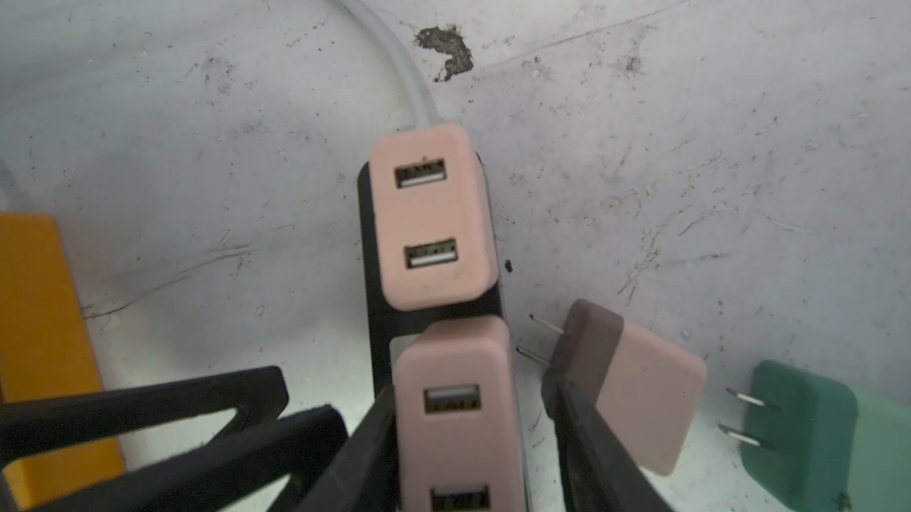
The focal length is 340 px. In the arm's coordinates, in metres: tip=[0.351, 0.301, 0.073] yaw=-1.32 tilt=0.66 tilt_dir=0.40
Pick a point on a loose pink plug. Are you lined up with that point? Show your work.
Loose pink plug: at (646, 402)
Spot straight below the gripper: (472, 401)
Error right in the picture ≈ 0.056 m
Error up in the picture ≈ -0.008 m
Picture right, in the arm's axes = (cos(yaw), sin(yaw)) = (cos(-1.32), sin(-1.32)) = (0.248, -0.969)
Picture up, in the arm's axes = (-sin(yaw), cos(yaw)) = (0.969, 0.248)
Move = error right × picture right + error up × picture up = 0.056 × (0.248, -0.969) + (-0.008) × (0.969, 0.248) = (0.006, -0.056) m
Target = tip + move = (0.351, 0.301) + (0.006, -0.056) = (0.357, 0.245) m
Distance to move = √(0.006² + (-0.056)²) = 0.056 m
Lined up (within 0.02 m)? 0.056 ≥ 0.02, so no
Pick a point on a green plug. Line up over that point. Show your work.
Green plug: at (802, 438)
Spot straight below the gripper: (472, 401)
Error right in the picture ≈ 0.106 m
Error up in the picture ≈ -0.019 m
Picture right, in the arm's axes = (cos(yaw), sin(yaw)) = (cos(-1.32), sin(-1.32)) = (0.248, -0.969)
Picture up, in the arm's axes = (-sin(yaw), cos(yaw)) = (0.969, 0.248)
Move = error right × picture right + error up × picture up = 0.106 × (0.248, -0.969) + (-0.019) × (0.969, 0.248) = (0.008, -0.107) m
Target = tip + move = (0.351, 0.301) + (0.008, -0.107) = (0.359, 0.194) m
Distance to move = √(0.008² + (-0.107)²) = 0.107 m
Lined up already (within 0.02 m)? 0.107 ≥ 0.02, so no
